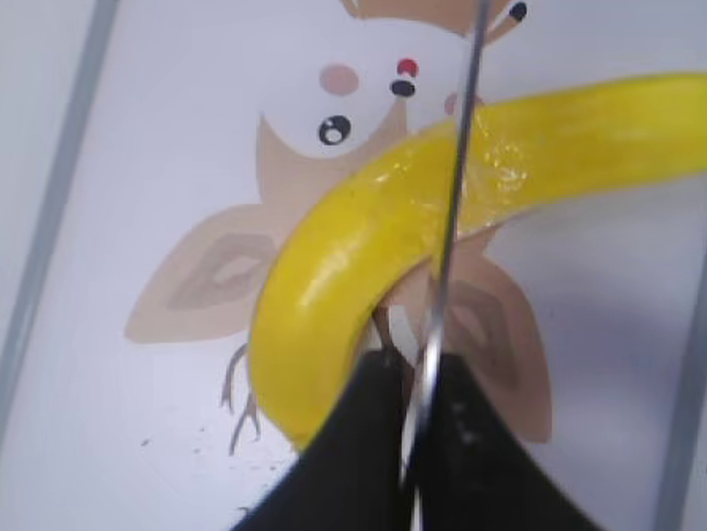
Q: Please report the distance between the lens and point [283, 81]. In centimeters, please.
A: It's roughly 26.6cm from the lens.
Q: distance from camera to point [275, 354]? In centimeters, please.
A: 23.2cm.
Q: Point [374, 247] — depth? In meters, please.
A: Its depth is about 0.227m.
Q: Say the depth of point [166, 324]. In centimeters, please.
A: Estimated at 26.8cm.
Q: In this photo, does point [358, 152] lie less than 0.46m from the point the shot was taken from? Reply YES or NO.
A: YES.
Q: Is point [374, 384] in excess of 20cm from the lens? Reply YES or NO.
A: NO.
